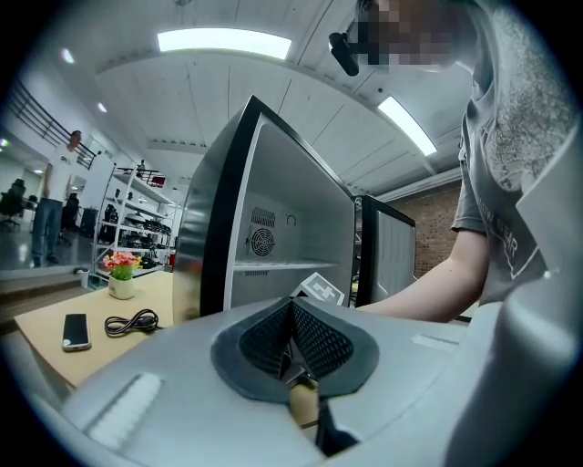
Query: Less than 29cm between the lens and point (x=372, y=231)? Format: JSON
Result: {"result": false}
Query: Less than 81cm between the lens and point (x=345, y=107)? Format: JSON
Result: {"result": false}
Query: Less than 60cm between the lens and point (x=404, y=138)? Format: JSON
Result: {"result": false}
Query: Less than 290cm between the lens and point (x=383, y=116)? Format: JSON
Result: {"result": true}
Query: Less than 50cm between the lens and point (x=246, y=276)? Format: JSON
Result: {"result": true}
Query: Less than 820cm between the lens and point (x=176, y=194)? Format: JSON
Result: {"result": true}
